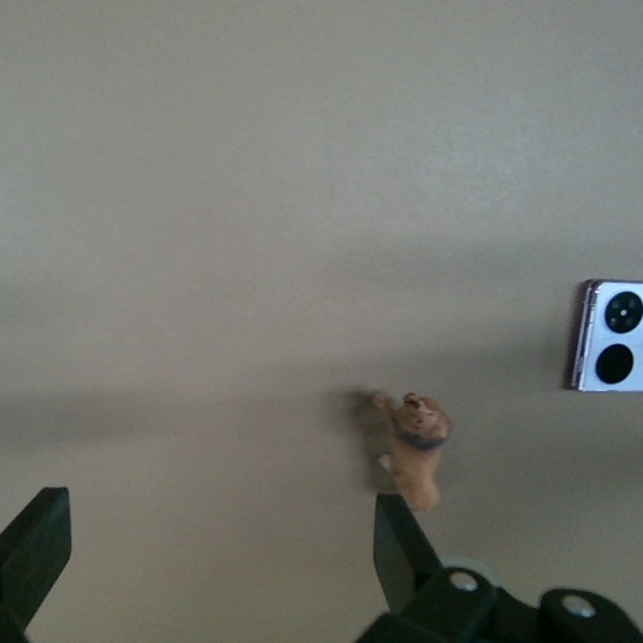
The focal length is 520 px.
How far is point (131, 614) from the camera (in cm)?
40.9
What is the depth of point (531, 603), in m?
0.42
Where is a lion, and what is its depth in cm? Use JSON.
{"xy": [413, 442], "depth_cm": 35.5}
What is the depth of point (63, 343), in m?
0.36
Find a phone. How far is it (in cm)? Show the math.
Pixel: (628, 335)
Endpoints: (623, 392), (629, 282)
Size in pixels = sqrt((629 - 623)^2 + (392 - 282)^2) = 110 px
True size: about 8.6 cm
Distance from the camera = focal length * true size / size in pixels = 520 * 8.6 / 110 = 40.7 cm
